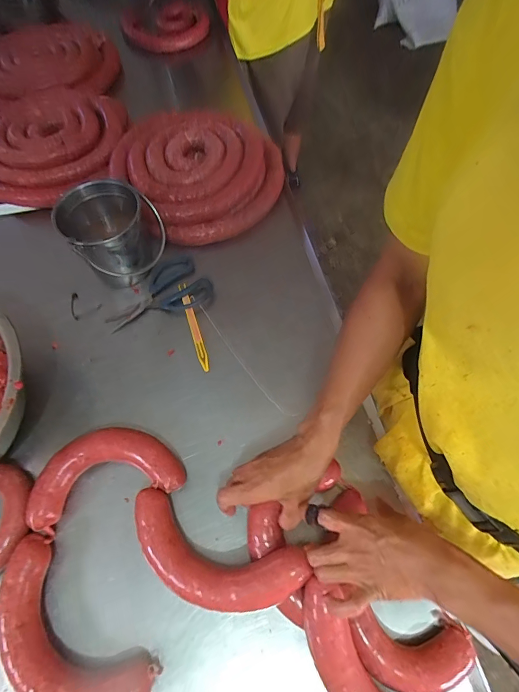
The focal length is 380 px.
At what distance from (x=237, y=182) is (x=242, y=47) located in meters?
0.55

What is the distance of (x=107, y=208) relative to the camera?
2.172 feet

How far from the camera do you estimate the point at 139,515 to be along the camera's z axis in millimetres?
484

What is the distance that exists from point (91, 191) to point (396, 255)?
1.621ft

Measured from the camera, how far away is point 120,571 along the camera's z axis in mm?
494

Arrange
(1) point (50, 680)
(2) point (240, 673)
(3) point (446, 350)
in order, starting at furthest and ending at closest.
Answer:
(2) point (240, 673)
(1) point (50, 680)
(3) point (446, 350)

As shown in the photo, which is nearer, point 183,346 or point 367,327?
point 367,327

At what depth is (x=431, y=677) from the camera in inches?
16.26

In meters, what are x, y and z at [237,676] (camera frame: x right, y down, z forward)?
(-0.026, 0.391, 0.448)

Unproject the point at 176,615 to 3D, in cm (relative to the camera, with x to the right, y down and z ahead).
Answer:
(-10.3, 33.4, 47.0)

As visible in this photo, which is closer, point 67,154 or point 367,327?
point 367,327

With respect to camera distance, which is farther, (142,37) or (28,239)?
(142,37)

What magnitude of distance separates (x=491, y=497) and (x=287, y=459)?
206mm

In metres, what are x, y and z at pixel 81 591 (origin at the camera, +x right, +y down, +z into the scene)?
(-0.225, 0.310, 0.478)

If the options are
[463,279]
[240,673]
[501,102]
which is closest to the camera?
[501,102]

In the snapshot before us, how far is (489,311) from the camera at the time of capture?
0.876 feet

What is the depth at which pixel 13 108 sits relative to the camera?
0.77m

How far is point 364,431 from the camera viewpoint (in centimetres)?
57.9

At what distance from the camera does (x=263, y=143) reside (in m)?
0.83

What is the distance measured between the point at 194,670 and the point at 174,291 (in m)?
0.54

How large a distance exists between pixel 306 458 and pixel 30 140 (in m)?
0.76

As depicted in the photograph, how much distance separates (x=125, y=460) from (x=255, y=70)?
1069 mm

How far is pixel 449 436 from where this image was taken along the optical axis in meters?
0.35
